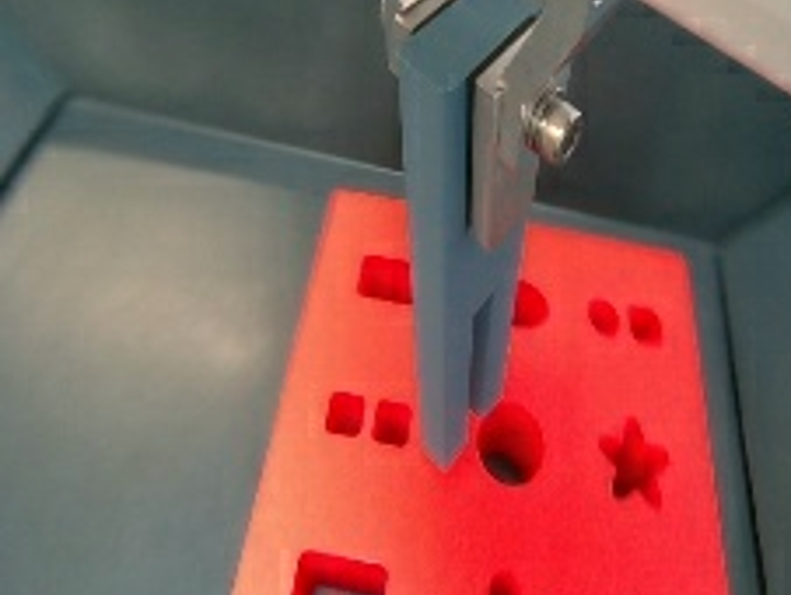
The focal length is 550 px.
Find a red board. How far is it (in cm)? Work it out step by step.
Position in the image: (565, 582)
Endpoints: (272, 458), (717, 533)
Span in pixels = √((717 - 272)² + (533 - 458)²) = 451 px
Real span ≈ 22.5 cm
Distance = focal length × real span / span in pixels = 550 × 22.5 / 451 = 27.4 cm
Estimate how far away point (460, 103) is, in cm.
11.3
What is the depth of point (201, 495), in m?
0.311
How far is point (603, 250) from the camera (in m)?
0.349
